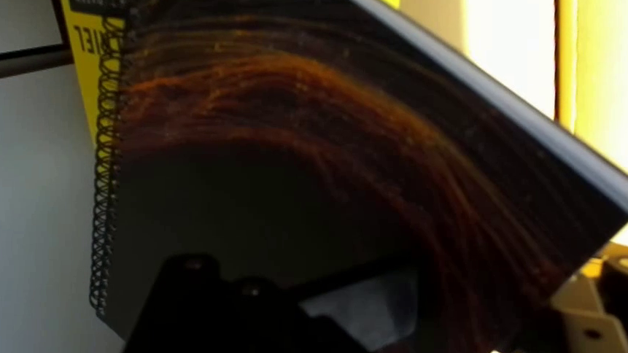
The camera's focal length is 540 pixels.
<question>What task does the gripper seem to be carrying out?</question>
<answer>It seems to be reaching for or handling a spiral-bound notebook.</answer>
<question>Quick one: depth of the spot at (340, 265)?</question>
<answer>Depth: 147 mm.</answer>
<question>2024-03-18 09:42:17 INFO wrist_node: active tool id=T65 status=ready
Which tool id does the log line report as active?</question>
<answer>The active tool id is T65.</answer>
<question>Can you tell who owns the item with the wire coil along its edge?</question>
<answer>No, the photo doesn't show who owns it.</answer>
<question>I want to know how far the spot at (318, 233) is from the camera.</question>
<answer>148 mm.</answer>
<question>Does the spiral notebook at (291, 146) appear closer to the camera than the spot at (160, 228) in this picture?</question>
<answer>Yes</answer>
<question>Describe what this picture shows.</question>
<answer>A close-up, dim view shows a dark spiral-bound notebook with glowing orange streaks on its cover, with something yellow behind it, a pale surface to the left and dark gripper parts at the bottom.</answer>
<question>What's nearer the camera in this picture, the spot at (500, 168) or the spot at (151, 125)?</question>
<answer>I'd say the spot at (500, 168).</answer>
